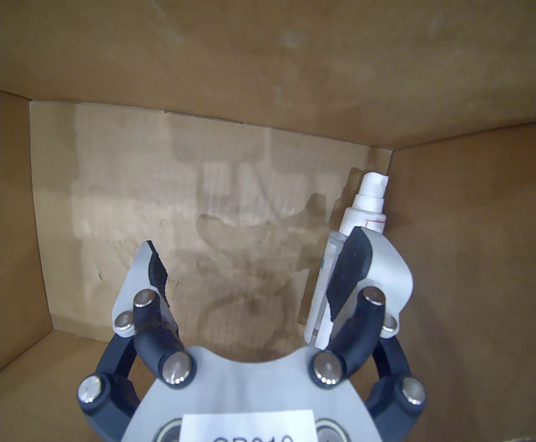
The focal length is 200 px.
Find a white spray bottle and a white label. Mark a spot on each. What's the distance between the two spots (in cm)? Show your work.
White spray bottle: at (364, 210), depth ~ 13.8 cm
White label: at (249, 427), depth ~ 4.6 cm
Difference in the image plane ~ 9.2 cm
Depth difference = 13.8 - 4.6 = 9.2 cm
Total distance = sqrt(difference in the image plane**2 + depth difference**2) = sqrt(9.2**2 + 9.2**2) = 13.0 cm
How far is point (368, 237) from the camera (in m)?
0.091
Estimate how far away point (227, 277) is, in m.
0.172
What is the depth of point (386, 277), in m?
0.079
